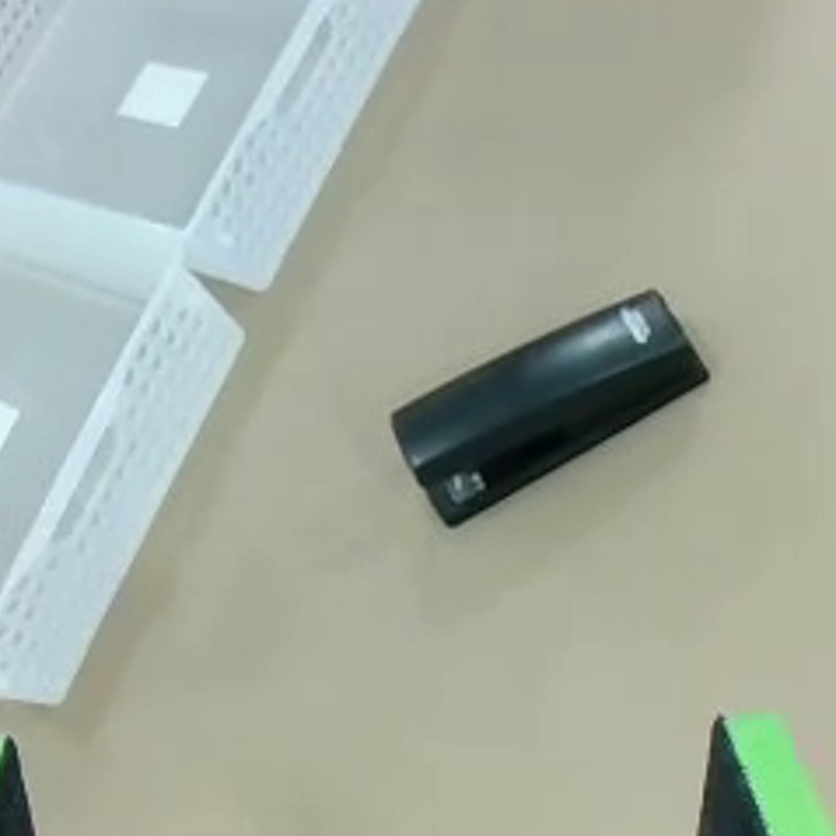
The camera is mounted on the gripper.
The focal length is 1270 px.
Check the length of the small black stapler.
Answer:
About 0.110 m.
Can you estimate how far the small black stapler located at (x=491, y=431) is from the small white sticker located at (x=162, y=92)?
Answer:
About 0.326 m.
